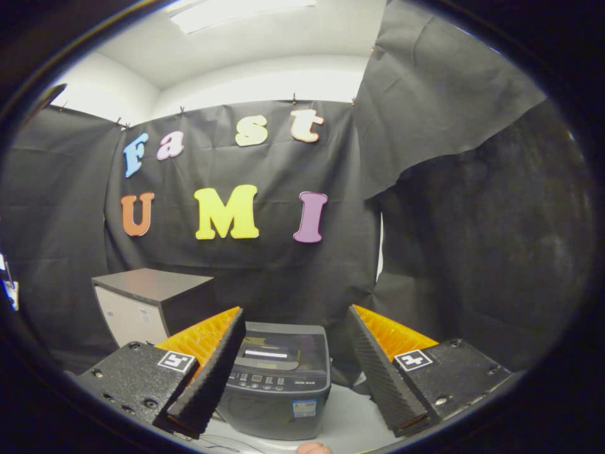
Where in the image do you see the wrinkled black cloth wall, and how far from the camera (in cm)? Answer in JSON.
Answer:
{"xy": [267, 278], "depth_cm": 105.6}

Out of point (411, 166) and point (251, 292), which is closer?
point (411, 166)

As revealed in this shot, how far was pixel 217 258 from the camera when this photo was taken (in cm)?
102.6

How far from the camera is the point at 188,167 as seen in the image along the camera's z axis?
3.214 ft

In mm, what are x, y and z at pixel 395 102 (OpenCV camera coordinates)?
(293, -447, 464)

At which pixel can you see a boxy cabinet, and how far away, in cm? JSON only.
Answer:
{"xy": [150, 302], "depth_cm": 36.3}

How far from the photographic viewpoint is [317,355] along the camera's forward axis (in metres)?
0.503

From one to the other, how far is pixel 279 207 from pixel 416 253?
2.295 feet

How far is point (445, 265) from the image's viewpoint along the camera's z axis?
0.533 metres

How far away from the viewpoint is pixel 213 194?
39.49 inches

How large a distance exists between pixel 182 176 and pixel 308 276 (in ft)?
3.162

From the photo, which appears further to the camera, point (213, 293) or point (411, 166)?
point (213, 293)

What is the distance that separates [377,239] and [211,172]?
3.195 ft

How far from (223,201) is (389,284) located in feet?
3.156

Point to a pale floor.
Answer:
[352, 422]

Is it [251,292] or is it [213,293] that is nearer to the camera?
[213,293]

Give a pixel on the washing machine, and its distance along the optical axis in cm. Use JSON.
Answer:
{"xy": [276, 378], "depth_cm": 38.2}

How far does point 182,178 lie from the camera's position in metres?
0.980

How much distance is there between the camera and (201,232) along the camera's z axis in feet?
3.309

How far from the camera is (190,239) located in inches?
39.68

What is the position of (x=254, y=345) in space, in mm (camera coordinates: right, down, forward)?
(-164, 468, 569)
